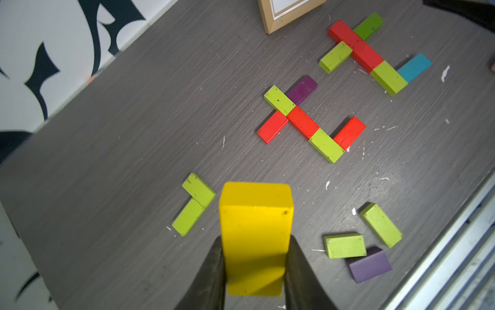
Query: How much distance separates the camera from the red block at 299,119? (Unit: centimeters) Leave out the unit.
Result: 32.7
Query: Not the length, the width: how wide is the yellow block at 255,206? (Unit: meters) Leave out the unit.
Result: 0.029
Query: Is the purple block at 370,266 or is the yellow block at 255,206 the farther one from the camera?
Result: purple block
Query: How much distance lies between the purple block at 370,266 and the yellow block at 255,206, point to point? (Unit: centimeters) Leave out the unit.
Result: 32.1
